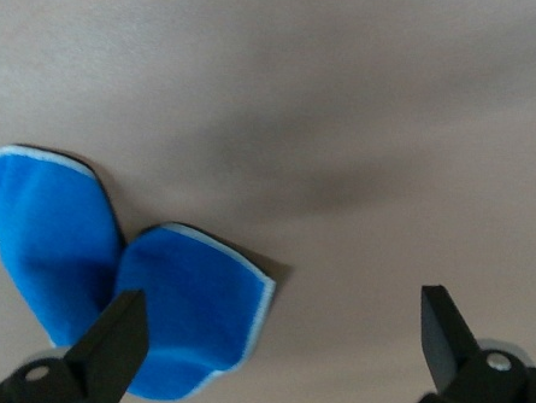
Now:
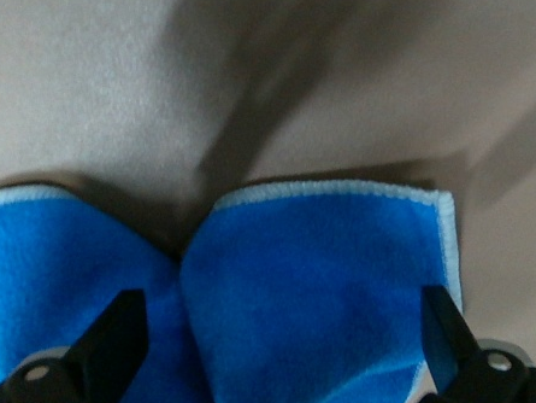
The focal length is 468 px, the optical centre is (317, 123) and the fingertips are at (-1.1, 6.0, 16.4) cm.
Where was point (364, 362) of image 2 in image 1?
[186, 342]
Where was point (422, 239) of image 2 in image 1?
[249, 298]
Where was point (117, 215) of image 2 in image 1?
[110, 203]
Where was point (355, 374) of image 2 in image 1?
[180, 345]
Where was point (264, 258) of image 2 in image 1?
[171, 265]
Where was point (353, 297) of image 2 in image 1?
[201, 307]
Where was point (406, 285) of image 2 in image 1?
[229, 320]
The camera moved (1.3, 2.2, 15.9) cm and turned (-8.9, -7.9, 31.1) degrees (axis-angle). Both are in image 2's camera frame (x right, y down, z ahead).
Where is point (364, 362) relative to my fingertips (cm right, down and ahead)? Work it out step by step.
Same point in image 1: (186, 342)
Lens distortion: small
Corrected for the turn = (186, 342) rotated by (8.9, 7.9, -31.1) degrees = (359, 276)
Disparity in y = 276 - 362 = -86 px
Pixels from centre = 276 - 123 = 153 px
Depth = (focal length * move down - pixels from centre * move ahead) / disparity = (468 * 2.2 - 153 * 15.9) / (-86) = (1029.6 - 2432.7) / (-86) = -1403.1 / (-86) = 16.3 cm
Right of the camera = (x - centre x) * depth / focal length = (364 - 317) * 16.3 / 468 = 1.6 cm
Down from the camera = (y - centre y) * depth / focal length = (362 - 123) * 16.3 / 468 = 8.3 cm
Offset = (right, down, depth) - fingertips = (1.6, 8.3, 16.3) - (-1.1, 6.0, 16.4) = (2.7, 2.3, -0.1) cm
Between the fingers? no
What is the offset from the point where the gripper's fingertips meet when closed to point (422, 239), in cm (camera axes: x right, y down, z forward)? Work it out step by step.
Same point in image 1: (249, 298)
Lens distortion: small
Corrected for the turn = (249, 298) rotated by (8.9, 7.9, -31.1) degrees = (389, 215)
Disparity in x = 389 - 422 = -33 px
Pixels from centre = 389 - 317 = 72 px
Depth = (focal length * move right - pixels from centre * move ahead) / disparity = (468 * 1.3 - 72 * 15.9) / (-33) = (608.4 - 1144.8) / (-33) = -536.4 / (-33) = 16.3 cm
Right of the camera = (x - centre x) * depth / focal length = (422 - 317) * 16.3 / 468 = 3.7 cm
Down from the camera = (y - centre y) * depth / focal length = (239 - 123) * 16.3 / 468 = 4.0 cm
Offset = (right, down, depth) - fingertips = (3.7, 4.0, 16.3) - (-1.1, 6.0, 16.4) = (4.8, -2.0, -0.1) cm
Between the fingers? no
